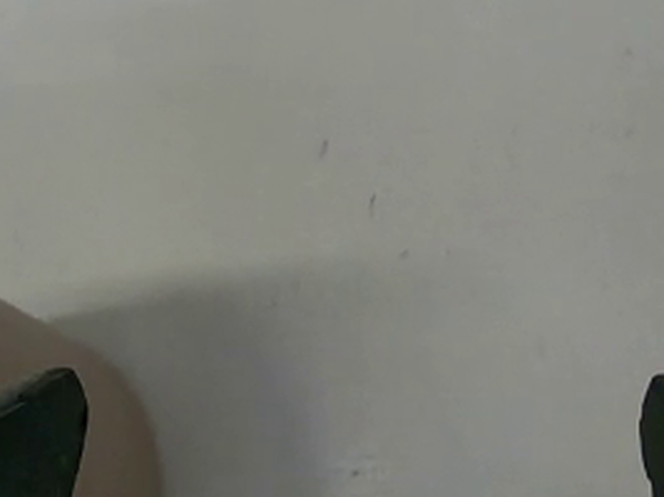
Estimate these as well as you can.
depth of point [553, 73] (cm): 45.2
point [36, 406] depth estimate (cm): 13.6
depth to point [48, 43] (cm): 51.4
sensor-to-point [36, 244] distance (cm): 48.3
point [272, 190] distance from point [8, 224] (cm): 13.3
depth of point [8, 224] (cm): 48.9
